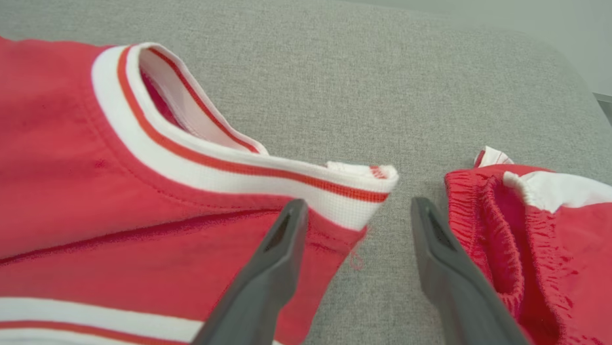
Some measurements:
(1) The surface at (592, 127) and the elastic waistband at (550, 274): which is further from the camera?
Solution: surface at (592, 127)
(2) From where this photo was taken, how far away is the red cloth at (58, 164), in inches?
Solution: 5.4
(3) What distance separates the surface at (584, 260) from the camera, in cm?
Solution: 14.9
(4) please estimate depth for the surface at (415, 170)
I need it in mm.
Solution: 213
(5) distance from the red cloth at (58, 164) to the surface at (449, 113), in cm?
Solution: 24.1
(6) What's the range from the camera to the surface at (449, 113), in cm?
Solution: 24.5
